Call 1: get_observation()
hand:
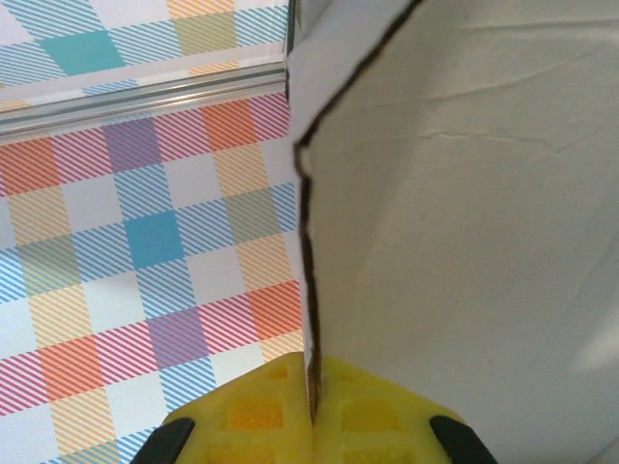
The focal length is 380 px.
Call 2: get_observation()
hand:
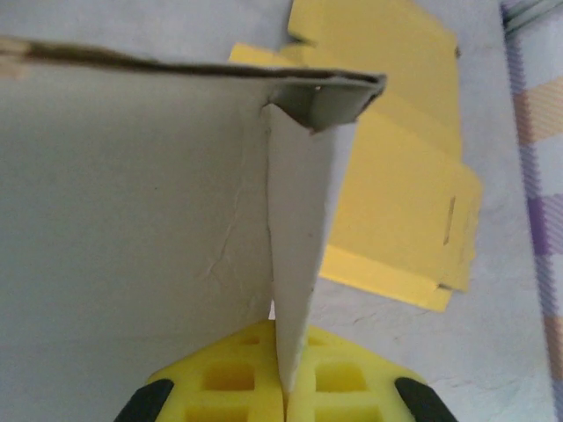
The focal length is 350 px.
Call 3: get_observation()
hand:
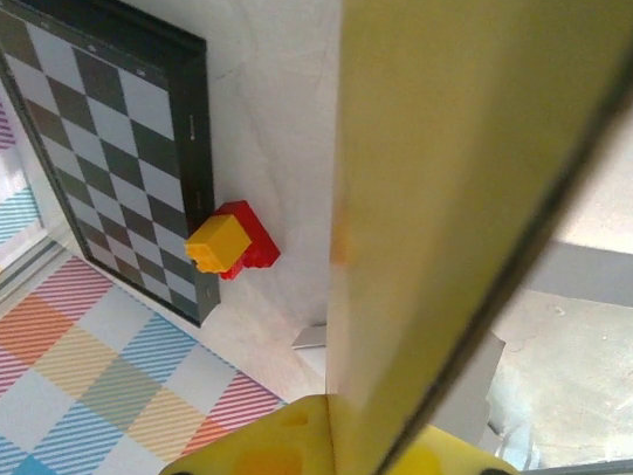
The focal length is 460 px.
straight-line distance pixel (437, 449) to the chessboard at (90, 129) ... 0.380 metres.
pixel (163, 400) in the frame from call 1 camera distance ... 0.632 metres.
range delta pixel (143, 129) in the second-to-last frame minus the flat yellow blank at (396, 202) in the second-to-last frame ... -0.202 metres.
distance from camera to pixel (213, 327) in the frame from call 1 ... 0.656 metres.
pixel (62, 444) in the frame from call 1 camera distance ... 0.607 metres.
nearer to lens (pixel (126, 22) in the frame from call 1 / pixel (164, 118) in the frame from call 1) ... Pixel (126, 22) in the frame from call 1.
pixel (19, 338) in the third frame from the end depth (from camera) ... 0.616 metres.
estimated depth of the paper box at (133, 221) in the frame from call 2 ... 0.123 metres.
